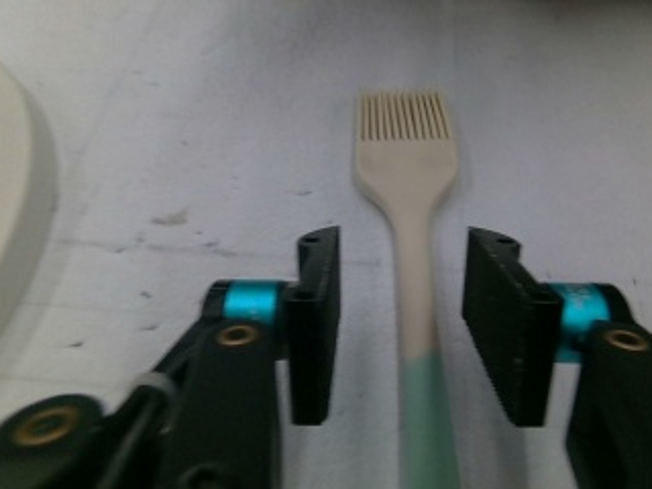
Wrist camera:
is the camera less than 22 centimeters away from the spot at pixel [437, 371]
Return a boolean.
true
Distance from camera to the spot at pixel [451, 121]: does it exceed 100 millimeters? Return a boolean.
true
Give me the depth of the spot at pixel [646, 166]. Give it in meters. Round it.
0.14 meters
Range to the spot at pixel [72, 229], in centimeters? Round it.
14 centimeters
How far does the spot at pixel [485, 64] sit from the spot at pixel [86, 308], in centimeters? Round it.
16 centimeters
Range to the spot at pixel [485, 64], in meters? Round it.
0.17 meters
